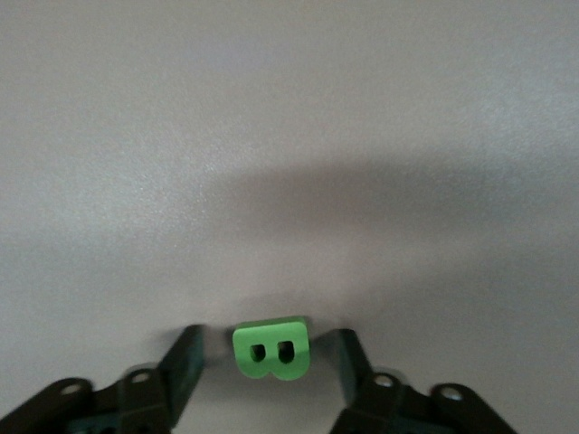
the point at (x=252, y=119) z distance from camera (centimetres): 14.4
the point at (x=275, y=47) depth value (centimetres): 14.1
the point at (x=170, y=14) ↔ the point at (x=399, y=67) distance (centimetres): 9.5
